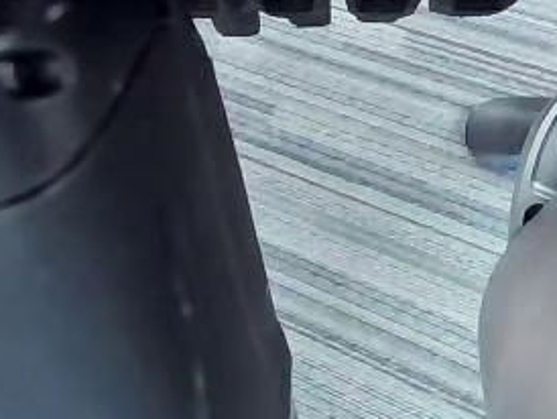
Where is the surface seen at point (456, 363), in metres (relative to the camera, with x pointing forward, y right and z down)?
(0.581, 0.165, 0.141)

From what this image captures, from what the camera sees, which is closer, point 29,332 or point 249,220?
point 29,332

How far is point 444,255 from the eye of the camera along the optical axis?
1.919 feet

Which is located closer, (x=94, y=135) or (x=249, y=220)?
(x=94, y=135)

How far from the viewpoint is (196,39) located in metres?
0.06

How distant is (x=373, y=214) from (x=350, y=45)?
0.18 m

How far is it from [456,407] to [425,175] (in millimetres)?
215

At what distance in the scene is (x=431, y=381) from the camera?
0.59m

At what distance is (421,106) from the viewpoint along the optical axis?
59.3 centimetres

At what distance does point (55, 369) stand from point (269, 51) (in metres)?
0.63

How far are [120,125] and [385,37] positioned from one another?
595 millimetres

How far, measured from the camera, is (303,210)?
24.86 inches

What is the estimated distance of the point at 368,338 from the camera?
0.61 metres

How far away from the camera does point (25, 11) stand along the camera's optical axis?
0.04 metres

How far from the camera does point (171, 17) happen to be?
0.06 metres

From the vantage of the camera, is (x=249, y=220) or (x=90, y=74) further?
(x=249, y=220)

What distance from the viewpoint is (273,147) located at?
643 millimetres

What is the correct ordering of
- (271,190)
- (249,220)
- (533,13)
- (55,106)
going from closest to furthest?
(55,106), (249,220), (533,13), (271,190)

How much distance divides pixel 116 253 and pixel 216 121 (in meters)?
0.02

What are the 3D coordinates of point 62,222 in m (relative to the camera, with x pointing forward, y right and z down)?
(0.045, -0.016, 0.001)

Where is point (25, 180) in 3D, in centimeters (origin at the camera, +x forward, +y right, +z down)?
(4.3, -1.8, -0.2)

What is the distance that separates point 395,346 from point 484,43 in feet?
1.00

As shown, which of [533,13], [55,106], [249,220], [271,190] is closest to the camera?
[55,106]
